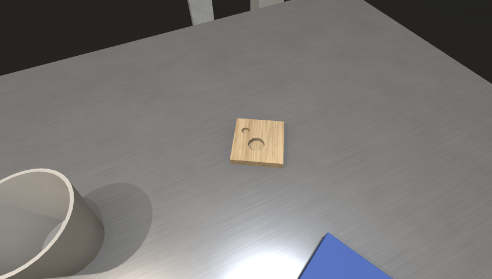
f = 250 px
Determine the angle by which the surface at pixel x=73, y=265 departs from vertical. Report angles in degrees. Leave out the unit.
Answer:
10
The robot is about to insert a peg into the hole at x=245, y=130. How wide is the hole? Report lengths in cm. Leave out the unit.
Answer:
1.0
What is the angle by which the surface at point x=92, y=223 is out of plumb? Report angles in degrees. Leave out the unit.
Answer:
10
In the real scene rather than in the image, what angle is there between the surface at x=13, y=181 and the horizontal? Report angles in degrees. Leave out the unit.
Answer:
80
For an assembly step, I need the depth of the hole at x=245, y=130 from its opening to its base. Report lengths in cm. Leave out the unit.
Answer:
0.4
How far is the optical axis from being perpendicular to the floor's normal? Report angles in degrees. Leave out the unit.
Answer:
55
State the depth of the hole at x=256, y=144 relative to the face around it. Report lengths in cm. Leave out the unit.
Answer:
0.7
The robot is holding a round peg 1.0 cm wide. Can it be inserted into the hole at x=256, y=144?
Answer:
Yes.
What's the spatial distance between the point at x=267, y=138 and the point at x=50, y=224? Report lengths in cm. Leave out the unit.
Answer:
24.7
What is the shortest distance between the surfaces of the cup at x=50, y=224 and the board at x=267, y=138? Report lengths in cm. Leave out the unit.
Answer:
14.6
